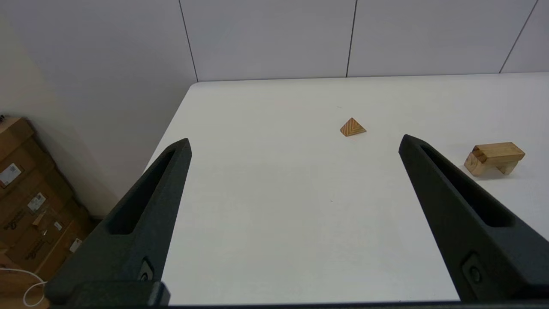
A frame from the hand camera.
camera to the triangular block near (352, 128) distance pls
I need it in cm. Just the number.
54.0

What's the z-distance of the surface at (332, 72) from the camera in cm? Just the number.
72.5

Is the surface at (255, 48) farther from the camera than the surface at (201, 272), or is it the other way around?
surface at (255, 48)

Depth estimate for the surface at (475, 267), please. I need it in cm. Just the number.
7.8

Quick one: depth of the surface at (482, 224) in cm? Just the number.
7.6

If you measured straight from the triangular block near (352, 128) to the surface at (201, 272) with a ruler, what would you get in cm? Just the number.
37.1

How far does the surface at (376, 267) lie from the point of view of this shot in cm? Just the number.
33.4

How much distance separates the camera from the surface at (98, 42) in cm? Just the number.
68.1

